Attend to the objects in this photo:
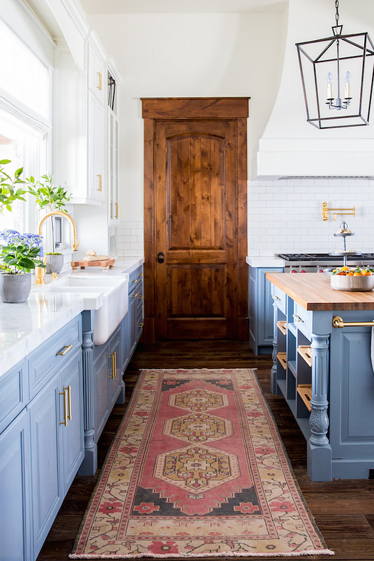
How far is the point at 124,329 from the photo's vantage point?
3.85 meters

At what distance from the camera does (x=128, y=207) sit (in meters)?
5.45

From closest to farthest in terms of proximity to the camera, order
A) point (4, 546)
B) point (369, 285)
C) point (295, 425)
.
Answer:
point (4, 546)
point (369, 285)
point (295, 425)

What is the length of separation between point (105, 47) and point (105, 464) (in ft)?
14.4

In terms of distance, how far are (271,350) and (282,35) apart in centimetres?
325

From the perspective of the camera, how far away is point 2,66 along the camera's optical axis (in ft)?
10.1

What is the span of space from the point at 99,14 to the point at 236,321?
3646 millimetres

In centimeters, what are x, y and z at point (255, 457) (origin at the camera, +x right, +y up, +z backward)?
(38, -98, -273)

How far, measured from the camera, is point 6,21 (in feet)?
9.85

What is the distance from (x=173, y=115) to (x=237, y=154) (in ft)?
2.66

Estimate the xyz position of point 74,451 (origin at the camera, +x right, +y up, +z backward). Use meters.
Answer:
(-0.51, -0.78, -2.28)

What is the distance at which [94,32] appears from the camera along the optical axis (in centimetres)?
398

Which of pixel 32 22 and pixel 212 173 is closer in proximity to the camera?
pixel 32 22

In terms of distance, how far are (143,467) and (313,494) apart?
0.87 meters

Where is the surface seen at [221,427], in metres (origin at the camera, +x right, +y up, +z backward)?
(0.22, -0.93, -3.14)

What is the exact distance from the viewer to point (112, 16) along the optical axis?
17.2 feet

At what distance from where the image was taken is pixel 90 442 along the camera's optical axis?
8.26 ft

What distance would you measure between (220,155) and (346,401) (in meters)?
3.56

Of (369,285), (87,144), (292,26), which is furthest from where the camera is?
(292,26)

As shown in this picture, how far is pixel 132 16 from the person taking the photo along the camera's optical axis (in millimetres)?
5228

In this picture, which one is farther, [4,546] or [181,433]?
[181,433]

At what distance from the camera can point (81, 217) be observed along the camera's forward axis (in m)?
4.55

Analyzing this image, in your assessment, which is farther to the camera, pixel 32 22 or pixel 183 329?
pixel 183 329
